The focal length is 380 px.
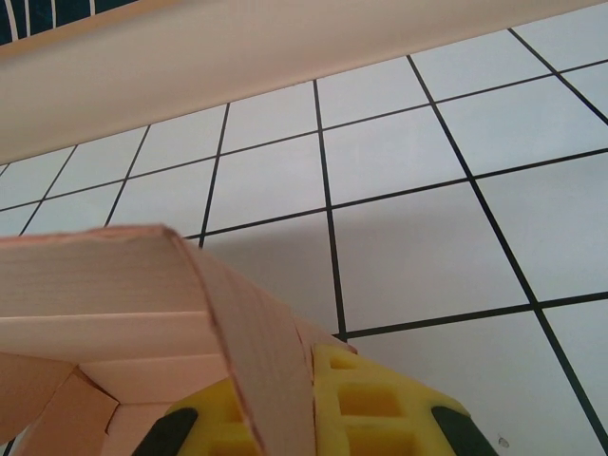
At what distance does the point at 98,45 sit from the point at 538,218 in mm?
454

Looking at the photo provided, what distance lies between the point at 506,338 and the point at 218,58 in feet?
1.29

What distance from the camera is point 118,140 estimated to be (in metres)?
0.44

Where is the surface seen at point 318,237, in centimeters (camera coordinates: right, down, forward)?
(1.0, 0.4, 25.7)

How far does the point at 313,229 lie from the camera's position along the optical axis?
0.26m

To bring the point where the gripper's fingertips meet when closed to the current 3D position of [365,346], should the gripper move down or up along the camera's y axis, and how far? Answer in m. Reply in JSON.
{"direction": "down", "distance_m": 0.026}

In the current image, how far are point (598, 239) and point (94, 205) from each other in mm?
396

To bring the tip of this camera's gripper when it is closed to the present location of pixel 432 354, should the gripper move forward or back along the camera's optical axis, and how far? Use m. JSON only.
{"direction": "forward", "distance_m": 0.094}

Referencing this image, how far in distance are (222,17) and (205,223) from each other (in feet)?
0.77

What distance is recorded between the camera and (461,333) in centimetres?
19.0

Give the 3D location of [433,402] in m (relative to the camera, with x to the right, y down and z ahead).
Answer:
(0.023, 0.030, 0.065)

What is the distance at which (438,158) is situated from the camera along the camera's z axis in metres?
0.28

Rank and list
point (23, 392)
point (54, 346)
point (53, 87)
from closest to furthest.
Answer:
point (54, 346)
point (23, 392)
point (53, 87)

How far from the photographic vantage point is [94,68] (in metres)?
0.43

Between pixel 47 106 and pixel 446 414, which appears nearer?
pixel 446 414

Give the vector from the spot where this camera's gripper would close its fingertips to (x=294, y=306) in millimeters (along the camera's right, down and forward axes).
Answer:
(-7, 11, 134)

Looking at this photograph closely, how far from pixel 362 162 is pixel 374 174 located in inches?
0.69

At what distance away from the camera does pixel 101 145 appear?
438 mm

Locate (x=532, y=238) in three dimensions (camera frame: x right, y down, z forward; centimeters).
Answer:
(13.2, 0.4, 21.4)

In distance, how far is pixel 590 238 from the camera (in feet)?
0.67

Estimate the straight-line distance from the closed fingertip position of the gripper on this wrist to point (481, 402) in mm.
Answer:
116

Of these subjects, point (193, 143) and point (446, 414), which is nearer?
point (446, 414)

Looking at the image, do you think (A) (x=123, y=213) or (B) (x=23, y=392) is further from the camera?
(A) (x=123, y=213)

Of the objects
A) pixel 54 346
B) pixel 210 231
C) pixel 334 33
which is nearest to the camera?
pixel 54 346

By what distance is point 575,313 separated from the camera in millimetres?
182

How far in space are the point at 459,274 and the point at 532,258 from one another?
4.0 centimetres

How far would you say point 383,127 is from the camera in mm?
319
